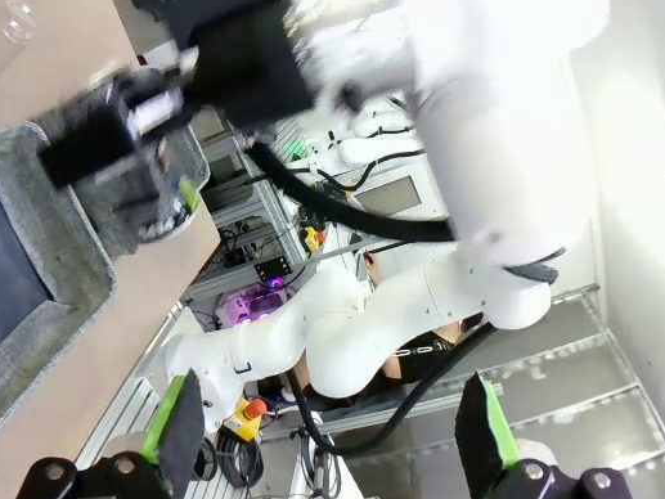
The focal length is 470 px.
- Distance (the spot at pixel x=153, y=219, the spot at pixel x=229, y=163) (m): 1.69
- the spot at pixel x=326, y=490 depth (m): 1.08
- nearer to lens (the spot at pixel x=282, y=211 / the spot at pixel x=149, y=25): spot at pixel x=282, y=211
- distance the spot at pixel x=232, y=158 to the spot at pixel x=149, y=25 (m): 1.58
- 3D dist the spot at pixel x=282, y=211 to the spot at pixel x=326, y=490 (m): 1.10
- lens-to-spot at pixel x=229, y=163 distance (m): 1.90
